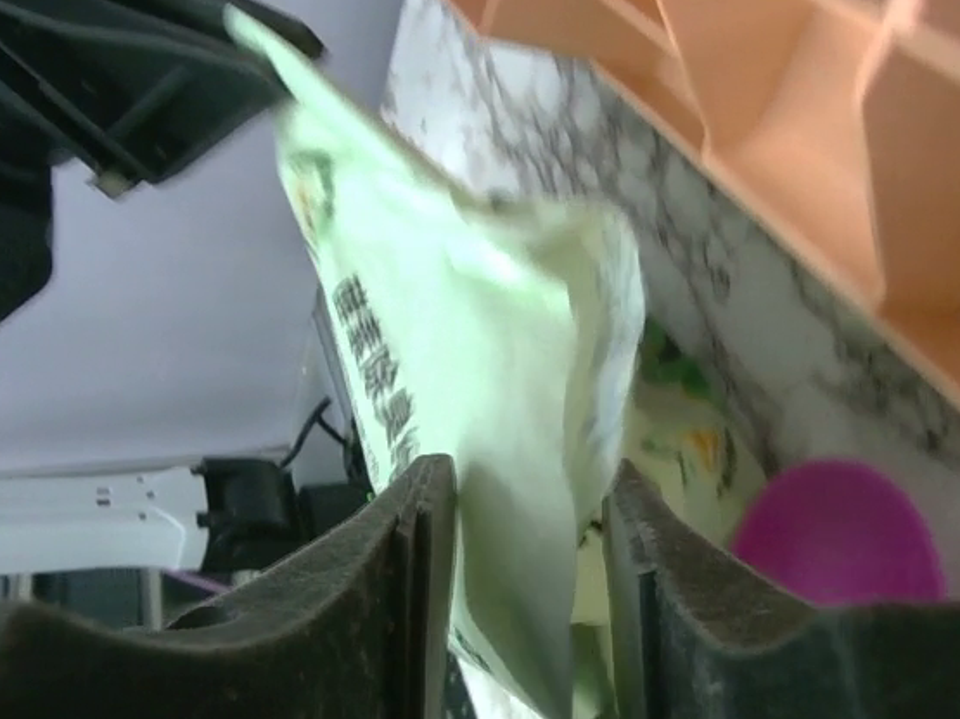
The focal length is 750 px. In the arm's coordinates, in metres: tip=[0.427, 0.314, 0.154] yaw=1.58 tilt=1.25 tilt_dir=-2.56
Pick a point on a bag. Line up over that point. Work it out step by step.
Bag: pixel (483, 289)
Spot straight below the gripper: (529, 471)
Offset right in the picture ≈ -0.006 m
Offset up in the picture ≈ 0.037 m
Picture right, in the arm's axes = (cos(yaw), sin(yaw)) = (cos(1.58), sin(1.58)) = (-0.009, 1.000)
Picture up, in the arm's axes = (-sin(yaw), cos(yaw)) = (-1.000, -0.009)
Move = offset right × picture right + offset up × picture up = -0.006 × (-0.009, 1.000) + 0.037 × (-1.000, -0.009) = (-0.037, -0.006) m
New position = tip + move = (0.427, 0.314) + (-0.037, -0.006) = (0.390, 0.308) m
Length of the move = √((-0.037)² + (-0.006)²) = 0.037 m
Lined up to begin with (within 0.02 m)? 0.037 ≥ 0.02, so no
